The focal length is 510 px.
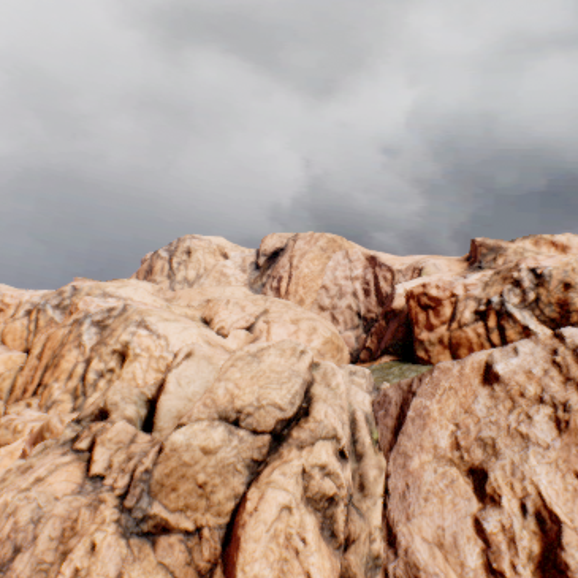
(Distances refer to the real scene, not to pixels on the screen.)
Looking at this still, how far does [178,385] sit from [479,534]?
848 centimetres

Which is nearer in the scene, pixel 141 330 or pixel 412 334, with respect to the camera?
pixel 141 330

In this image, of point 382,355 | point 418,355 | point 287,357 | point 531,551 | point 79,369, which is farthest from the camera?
point 382,355

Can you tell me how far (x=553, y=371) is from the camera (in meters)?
11.6

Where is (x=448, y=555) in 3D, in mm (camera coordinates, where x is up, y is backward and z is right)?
(-5172, -10762, 3244)

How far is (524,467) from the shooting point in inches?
416

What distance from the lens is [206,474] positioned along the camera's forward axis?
38.7 ft

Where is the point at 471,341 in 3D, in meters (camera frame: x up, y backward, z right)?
(-6.43, -64.67, 23.52)

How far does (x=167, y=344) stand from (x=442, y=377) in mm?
48010

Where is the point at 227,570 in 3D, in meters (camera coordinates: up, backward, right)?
(-5.11, -10.54, -1.05)

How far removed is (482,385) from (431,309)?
61632mm

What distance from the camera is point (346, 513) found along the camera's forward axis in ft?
35.0

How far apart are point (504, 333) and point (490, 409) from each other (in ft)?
177

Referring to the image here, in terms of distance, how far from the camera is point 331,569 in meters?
9.95

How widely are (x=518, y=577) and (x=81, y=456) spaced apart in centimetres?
1039

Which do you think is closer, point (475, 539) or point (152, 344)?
point (475, 539)

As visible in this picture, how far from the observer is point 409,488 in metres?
11.8

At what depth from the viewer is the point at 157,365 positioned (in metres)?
56.4

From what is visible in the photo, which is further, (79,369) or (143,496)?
(79,369)

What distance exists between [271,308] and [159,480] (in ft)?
211

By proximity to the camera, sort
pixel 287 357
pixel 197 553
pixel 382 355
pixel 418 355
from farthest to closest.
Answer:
1. pixel 382 355
2. pixel 418 355
3. pixel 287 357
4. pixel 197 553

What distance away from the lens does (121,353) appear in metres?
57.4

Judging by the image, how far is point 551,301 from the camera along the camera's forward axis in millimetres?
59921
